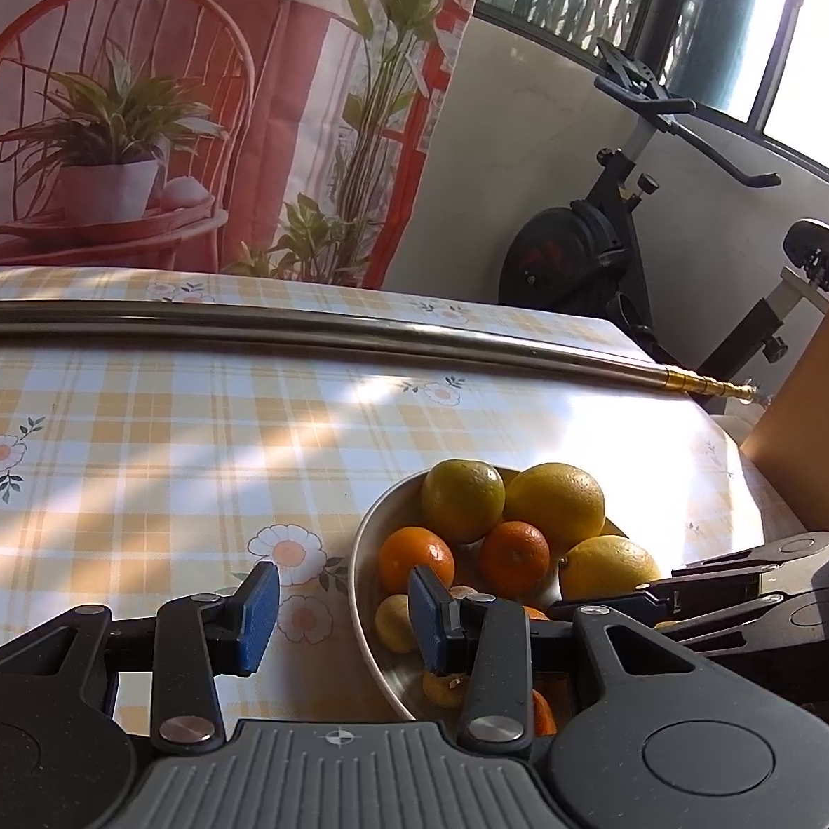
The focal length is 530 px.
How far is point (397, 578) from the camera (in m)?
0.235
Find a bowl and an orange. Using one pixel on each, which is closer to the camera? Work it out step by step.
Bowl: pixel (376, 655), depth ≈ 21.7 cm
Orange: pixel (411, 547), depth ≈ 24.0 cm
Compare the depths: 21.7 < 24.0
Closer to the camera: bowl
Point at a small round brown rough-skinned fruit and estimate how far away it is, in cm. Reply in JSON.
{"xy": [391, 617], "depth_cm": 21.7}
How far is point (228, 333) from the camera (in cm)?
38.5
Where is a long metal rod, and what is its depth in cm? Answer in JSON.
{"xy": [29, 319], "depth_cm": 33.2}
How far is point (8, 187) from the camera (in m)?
0.463
